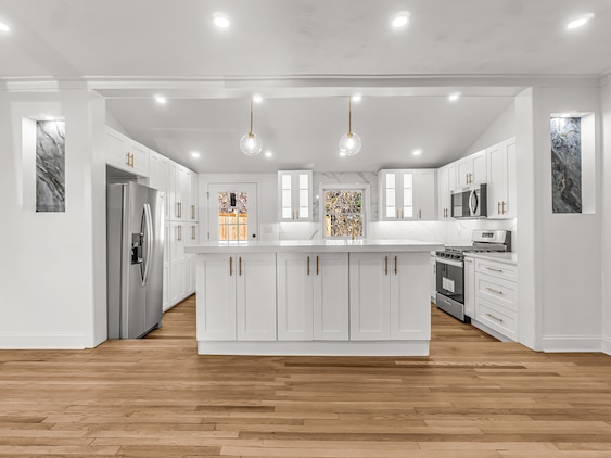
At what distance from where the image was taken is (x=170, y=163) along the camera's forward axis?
530 centimetres

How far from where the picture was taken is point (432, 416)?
215 centimetres

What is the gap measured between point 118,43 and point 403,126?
3758 mm

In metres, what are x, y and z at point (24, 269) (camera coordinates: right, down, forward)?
(-2.66, 0.38, 3.27)

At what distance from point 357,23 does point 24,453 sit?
10.4ft

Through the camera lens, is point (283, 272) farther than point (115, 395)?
Yes

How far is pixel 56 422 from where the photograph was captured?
2031mm

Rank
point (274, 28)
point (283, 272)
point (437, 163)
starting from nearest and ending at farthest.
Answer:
point (274, 28) < point (283, 272) < point (437, 163)

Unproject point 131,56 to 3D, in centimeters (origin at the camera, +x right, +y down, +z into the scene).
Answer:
(-142, -141, 285)

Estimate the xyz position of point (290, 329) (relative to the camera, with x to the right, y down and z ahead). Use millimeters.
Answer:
(-139, 896, 3157)

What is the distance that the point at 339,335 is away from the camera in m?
3.15

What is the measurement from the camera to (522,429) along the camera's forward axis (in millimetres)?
2033

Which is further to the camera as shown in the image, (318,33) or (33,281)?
(33,281)

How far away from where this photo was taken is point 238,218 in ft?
21.9

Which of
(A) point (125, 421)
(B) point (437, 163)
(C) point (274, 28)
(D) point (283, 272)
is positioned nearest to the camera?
(A) point (125, 421)

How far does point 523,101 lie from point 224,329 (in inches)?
140

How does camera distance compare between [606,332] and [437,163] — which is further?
[437,163]

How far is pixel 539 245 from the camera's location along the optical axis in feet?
11.0

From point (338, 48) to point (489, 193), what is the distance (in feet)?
9.68

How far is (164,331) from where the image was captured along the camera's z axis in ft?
13.4

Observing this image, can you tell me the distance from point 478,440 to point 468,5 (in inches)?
101

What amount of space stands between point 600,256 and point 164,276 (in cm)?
498

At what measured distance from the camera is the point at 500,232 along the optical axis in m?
4.63
